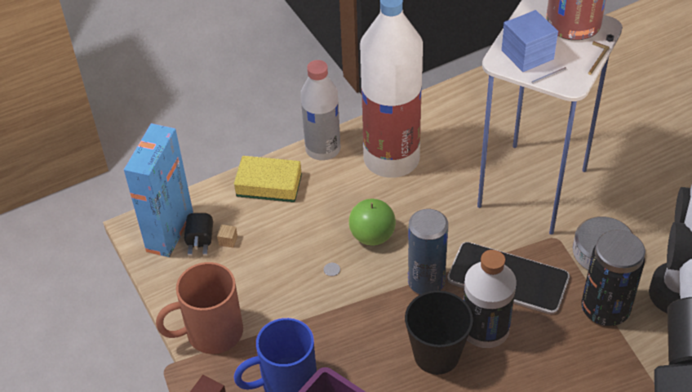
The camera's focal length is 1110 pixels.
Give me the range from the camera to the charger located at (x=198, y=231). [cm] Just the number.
160
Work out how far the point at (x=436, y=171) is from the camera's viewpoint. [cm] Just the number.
171
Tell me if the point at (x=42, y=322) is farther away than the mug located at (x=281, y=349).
Yes
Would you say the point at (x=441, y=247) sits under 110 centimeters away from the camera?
No
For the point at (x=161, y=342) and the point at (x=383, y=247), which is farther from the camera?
point at (x=161, y=342)
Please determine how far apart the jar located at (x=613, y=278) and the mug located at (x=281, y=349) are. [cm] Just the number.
44
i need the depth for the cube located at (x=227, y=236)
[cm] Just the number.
161
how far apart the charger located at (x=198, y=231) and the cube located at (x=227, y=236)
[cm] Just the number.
4
